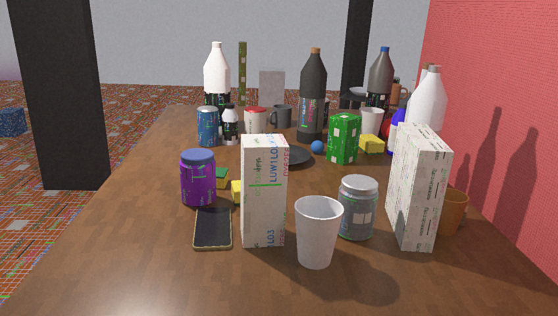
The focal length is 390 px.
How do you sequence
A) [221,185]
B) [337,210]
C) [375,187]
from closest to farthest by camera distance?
[337,210] < [375,187] < [221,185]

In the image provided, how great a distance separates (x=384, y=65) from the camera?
136.1cm

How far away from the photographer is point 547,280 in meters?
0.698

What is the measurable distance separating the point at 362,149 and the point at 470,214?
0.433 metres

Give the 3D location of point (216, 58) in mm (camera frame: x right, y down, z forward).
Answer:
(-200, -318, 1255)

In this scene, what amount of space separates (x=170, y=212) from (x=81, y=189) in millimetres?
1832

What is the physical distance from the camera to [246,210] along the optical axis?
718 millimetres

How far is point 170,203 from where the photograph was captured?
0.897 m

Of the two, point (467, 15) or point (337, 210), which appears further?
point (467, 15)

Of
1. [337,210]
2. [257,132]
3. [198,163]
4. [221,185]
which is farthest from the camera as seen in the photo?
[257,132]

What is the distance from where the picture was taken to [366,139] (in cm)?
126.4

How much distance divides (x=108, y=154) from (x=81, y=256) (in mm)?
1881

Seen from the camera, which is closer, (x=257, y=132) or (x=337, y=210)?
(x=337, y=210)

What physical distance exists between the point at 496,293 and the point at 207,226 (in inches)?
21.24

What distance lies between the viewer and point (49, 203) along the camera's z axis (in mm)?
2257

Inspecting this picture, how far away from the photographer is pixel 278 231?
746mm

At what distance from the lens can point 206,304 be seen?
0.607 meters

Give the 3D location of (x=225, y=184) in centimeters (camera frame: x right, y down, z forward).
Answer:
(-13.5, 6.5, 98.3)

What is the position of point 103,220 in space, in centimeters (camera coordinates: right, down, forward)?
(-36.8, 13.0, 82.0)

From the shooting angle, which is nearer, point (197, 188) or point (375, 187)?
point (375, 187)

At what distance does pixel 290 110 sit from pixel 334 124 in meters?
0.347

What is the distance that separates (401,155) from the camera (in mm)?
808

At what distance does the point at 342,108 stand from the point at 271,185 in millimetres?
2033
